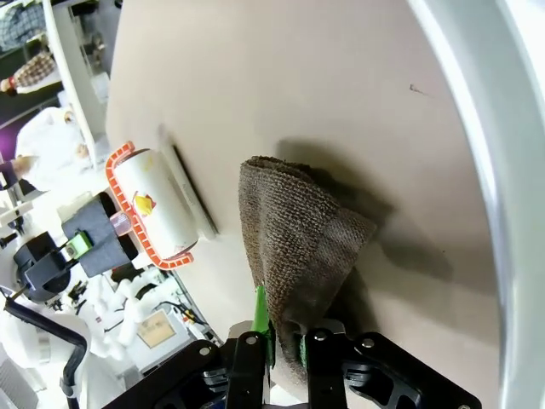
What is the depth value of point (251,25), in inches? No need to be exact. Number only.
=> 5
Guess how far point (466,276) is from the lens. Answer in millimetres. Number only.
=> 100
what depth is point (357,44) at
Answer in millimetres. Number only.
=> 93
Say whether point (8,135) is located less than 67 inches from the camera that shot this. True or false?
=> False.
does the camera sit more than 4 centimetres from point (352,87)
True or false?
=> True.
